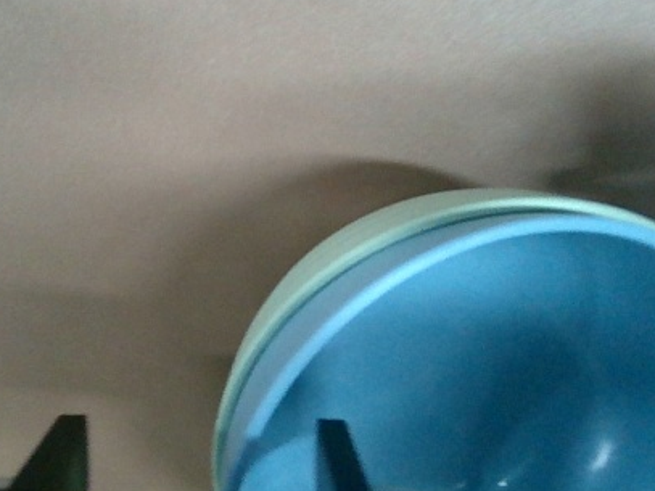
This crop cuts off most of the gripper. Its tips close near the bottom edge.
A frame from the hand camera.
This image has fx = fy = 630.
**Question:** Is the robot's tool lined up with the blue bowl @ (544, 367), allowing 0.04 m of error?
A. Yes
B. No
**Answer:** B

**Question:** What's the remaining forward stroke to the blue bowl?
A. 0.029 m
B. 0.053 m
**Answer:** A

